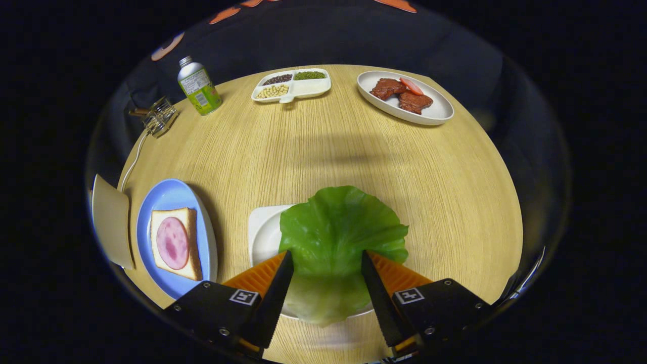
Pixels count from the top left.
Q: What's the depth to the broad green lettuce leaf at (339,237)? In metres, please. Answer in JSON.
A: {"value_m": 0.137}
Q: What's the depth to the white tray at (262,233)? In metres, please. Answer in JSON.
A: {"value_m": 0.158}
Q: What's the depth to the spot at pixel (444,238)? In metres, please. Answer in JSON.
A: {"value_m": 0.156}
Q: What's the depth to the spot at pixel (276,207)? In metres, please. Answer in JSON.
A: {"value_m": 0.174}
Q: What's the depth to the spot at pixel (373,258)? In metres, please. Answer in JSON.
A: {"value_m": 0.121}
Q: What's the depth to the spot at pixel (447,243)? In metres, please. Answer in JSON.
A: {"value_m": 0.153}
